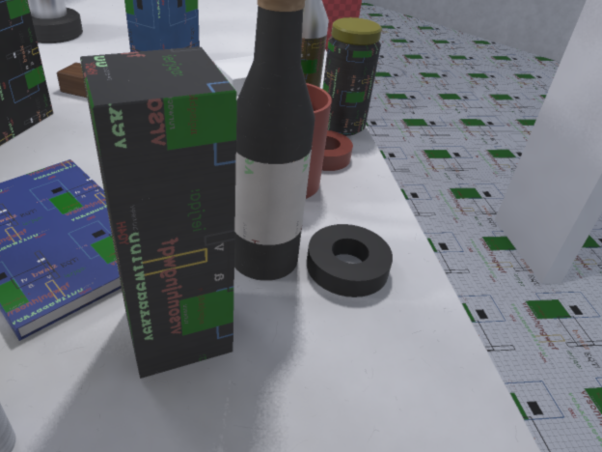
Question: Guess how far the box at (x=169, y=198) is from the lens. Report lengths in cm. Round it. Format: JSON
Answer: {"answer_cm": 25}

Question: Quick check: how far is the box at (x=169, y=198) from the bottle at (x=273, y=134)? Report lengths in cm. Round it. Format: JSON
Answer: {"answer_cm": 10}

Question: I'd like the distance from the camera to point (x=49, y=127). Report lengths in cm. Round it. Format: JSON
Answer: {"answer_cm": 58}

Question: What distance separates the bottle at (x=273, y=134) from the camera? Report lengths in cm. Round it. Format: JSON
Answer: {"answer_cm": 33}

